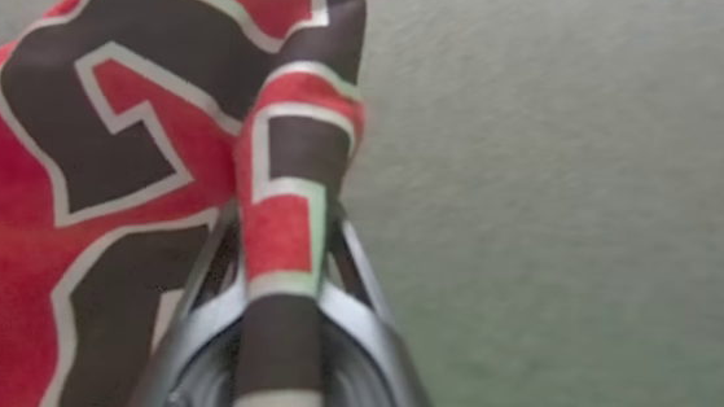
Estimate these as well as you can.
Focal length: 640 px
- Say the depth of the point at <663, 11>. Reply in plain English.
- 24.5 centimetres from the camera.
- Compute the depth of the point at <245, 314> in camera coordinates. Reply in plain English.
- 7.6 centimetres from the camera.
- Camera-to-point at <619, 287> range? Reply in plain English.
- Looks like 17.1 centimetres.
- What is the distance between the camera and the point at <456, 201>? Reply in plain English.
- Somewhere near 17.9 centimetres.
